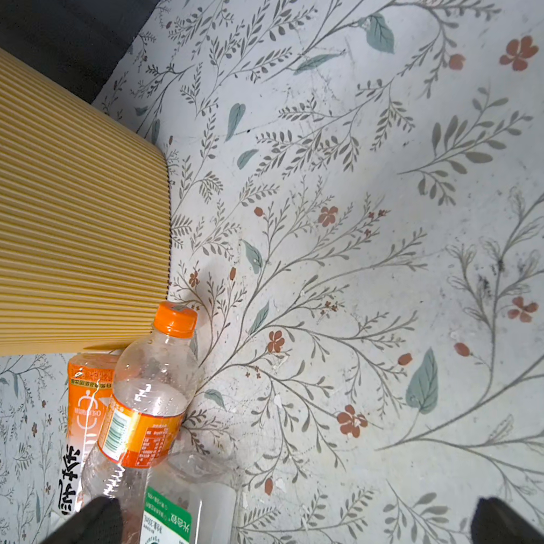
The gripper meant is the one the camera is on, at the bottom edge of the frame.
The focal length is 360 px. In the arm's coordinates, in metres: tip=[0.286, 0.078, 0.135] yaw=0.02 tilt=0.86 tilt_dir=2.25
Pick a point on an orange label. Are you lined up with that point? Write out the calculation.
Orange label: pixel (135, 440)
Where the gripper would land if lowered straight down: (429, 445)
Offset right in the image: about -0.196 m
Offset up in the image: about -0.007 m
Image right, in the arm's axes = (cos(yaw), sin(yaw)) = (cos(0.02), sin(0.02)) = (1.000, 0.020)
Image up, in the arm's axes = (-sin(yaw), cos(yaw)) = (-0.020, 1.000)
Move = offset right * image right + offset up * image up = -0.196 * (1.000, 0.020) + (-0.007) * (-0.020, 1.000) = (-0.196, -0.011) m
Target = tip + move = (0.286, 0.078) + (-0.196, -0.011) = (0.090, 0.067) m
Length of the move = sqrt((-0.196)^2 + (-0.011)^2) = 0.196 m
Lined up (within 0.02 m)? 0.196 >= 0.02, so no
